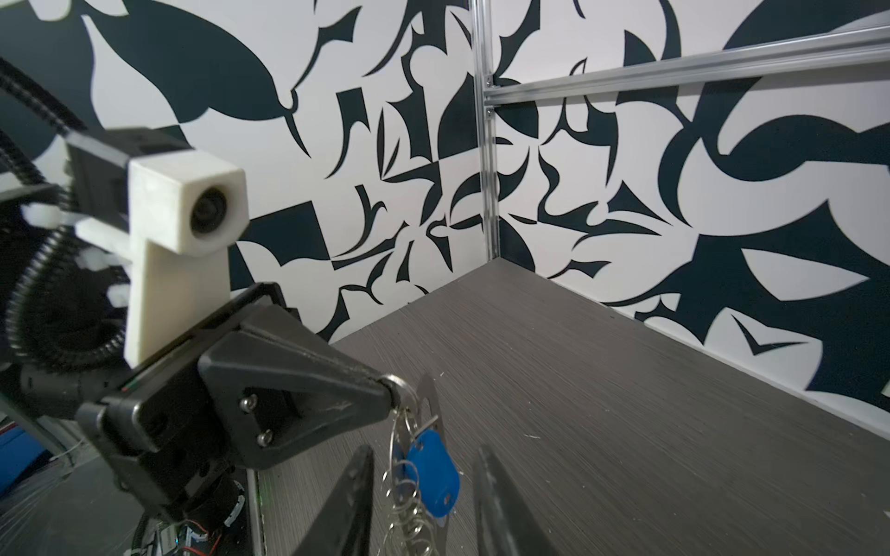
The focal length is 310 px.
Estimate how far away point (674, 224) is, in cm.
53.8
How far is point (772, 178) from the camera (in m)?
0.422
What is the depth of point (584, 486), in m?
0.397
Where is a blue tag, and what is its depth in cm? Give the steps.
Pixel: (434, 474)
Edge pixels: (418, 482), (453, 463)
Span in the image = √((453 - 418)² + (482 - 463)²) = 40 px
Actual span ≈ 1.8 cm
Distance from the camera = focal length · actual span / span in the image = 310 · 1.8 / 40 = 13.9 cm
